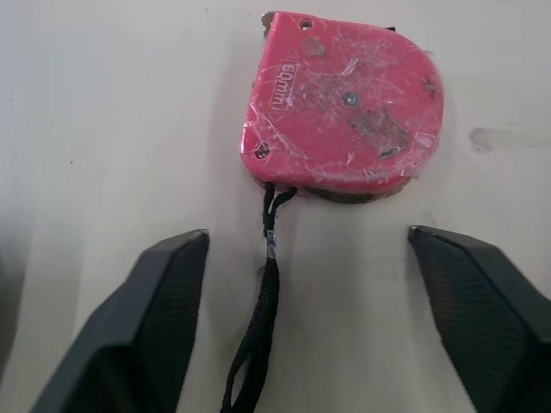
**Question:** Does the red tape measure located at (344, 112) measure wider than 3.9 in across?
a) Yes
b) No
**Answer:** b)

